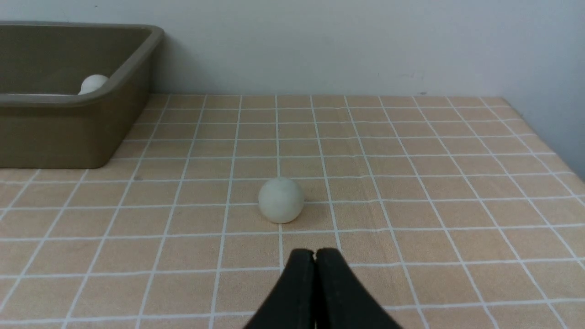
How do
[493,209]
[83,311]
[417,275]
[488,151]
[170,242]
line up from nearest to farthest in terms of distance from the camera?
1. [83,311]
2. [417,275]
3. [170,242]
4. [493,209]
5. [488,151]

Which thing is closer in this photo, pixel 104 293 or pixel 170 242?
pixel 104 293

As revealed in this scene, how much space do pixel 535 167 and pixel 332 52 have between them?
27.8cm

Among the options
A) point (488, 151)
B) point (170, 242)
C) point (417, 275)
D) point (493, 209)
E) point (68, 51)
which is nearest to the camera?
point (417, 275)

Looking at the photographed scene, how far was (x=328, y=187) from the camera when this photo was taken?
1.318 ft

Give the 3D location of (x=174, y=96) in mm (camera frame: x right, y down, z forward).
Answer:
(-173, -103, 569)

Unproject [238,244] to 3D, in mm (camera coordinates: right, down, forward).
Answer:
(-51, 59, 335)

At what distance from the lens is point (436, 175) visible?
0.422m

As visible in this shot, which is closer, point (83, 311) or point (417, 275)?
point (83, 311)

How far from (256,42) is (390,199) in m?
0.283

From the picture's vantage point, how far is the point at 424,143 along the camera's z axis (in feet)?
1.564

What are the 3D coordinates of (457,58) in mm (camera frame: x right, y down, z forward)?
(208, -152, 557)

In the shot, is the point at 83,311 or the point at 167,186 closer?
the point at 83,311

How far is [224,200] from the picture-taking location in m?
0.382

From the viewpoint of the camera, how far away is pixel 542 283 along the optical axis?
1.007 feet

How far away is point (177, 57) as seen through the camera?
0.547 metres

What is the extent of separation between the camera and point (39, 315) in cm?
27.7

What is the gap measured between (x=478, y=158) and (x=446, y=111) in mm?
118

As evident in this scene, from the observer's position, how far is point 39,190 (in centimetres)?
38.8

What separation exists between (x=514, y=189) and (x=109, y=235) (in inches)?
14.63

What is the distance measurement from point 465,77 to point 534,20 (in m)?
0.105

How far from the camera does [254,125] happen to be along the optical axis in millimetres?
507

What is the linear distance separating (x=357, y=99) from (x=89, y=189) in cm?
35.4
